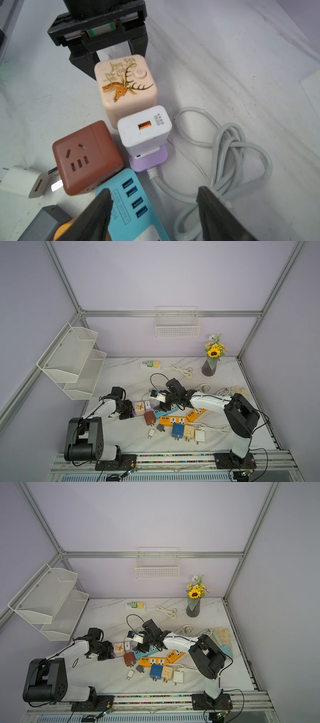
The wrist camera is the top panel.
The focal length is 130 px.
how much to nudge the hand left or right for the small white plug seen at <24, 180>
Use cm. Answer: Left by 15 cm
In the approach direction, what's the distance between the fingertips and the brown cube socket seen at <86, 156>? Use cm. Answer: 4 cm
how far left-right is the brown cube socket seen at <86, 156> relative to the hand
Use cm. Answer: Left by 7 cm
For this image, determine the depth of the white USB charger seen at <145, 127>. Use cm. Answer: 14 cm
Is the arm lined up on the white USB charger seen at <145, 127>, give or take 0.94 cm? Return a boolean. Answer: False
How far above or below the gripper's pointing line does the blue power strip seen at <129, 200> sit in the in-hand camera? Use cm. Answer: Down by 6 cm
